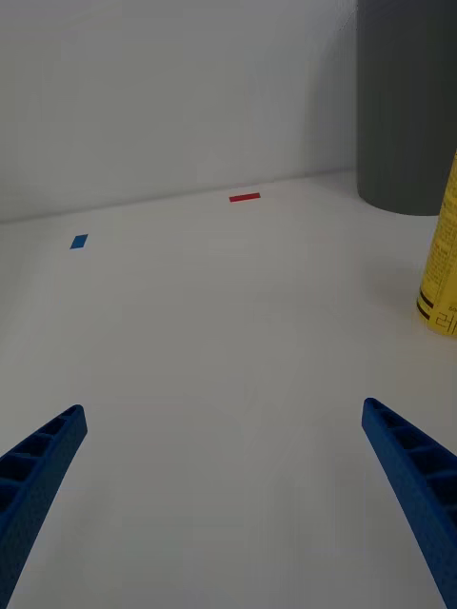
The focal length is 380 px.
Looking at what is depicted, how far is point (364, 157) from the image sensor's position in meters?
0.474

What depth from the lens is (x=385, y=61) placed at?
0.377m

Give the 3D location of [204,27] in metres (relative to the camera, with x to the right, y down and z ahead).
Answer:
(-0.028, -0.341, 0.452)

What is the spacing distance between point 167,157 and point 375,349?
1.357ft

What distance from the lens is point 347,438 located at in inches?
9.66

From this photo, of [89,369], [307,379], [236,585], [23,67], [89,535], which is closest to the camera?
[236,585]

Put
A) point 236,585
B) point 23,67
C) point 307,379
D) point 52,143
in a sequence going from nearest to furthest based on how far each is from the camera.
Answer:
1. point 236,585
2. point 307,379
3. point 23,67
4. point 52,143

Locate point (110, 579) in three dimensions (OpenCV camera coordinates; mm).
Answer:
(-62, 144, 196)

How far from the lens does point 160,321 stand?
370 mm

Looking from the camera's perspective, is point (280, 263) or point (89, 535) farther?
point (280, 263)

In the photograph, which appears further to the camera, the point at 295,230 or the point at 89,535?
the point at 295,230

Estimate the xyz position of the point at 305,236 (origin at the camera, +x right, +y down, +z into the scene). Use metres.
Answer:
(0.095, -0.086, 0.458)

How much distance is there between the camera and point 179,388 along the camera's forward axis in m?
0.300

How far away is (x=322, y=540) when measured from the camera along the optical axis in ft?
0.649

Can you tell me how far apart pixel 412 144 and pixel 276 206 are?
0.184 m

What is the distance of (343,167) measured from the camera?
58.6 centimetres

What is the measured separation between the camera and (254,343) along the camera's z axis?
1.082ft

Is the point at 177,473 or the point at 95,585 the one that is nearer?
the point at 95,585

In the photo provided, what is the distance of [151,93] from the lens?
0.494 meters

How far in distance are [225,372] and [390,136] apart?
328 mm

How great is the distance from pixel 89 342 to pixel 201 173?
33.3 cm

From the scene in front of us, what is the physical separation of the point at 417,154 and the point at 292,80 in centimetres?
20.1

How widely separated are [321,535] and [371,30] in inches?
17.67
